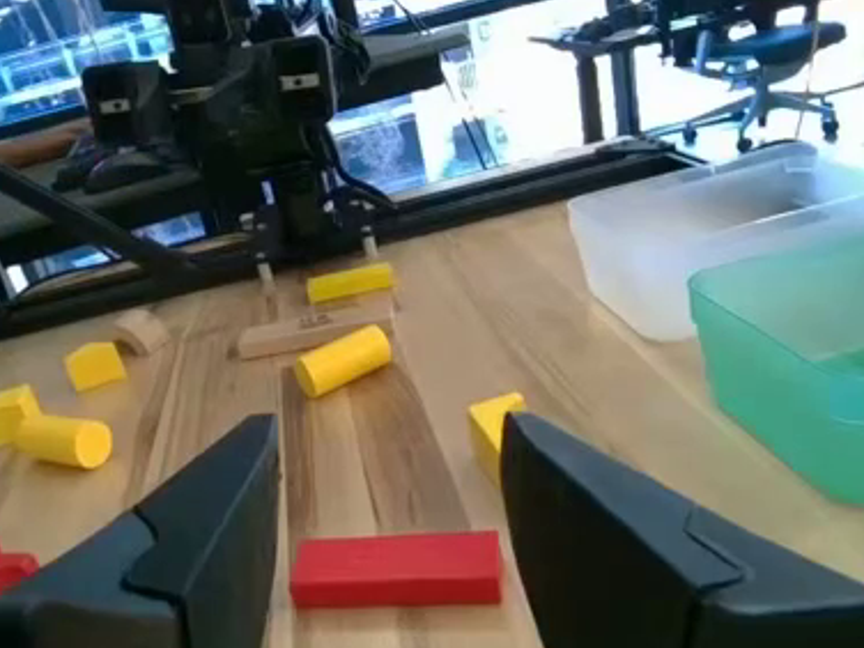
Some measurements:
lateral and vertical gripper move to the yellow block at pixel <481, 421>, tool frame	right by 6.5 centimetres, down by 12.5 centimetres
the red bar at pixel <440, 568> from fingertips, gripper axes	right by 3.5 centimetres, down by 15.1 centimetres, forward by 15.9 centimetres
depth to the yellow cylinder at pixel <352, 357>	49.6 centimetres
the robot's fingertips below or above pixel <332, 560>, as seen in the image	above
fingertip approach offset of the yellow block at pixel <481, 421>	23.9 centimetres
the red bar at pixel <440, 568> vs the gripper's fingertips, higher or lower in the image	lower
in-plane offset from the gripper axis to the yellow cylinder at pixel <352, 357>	right by 0.3 centimetres, down by 14.2 centimetres
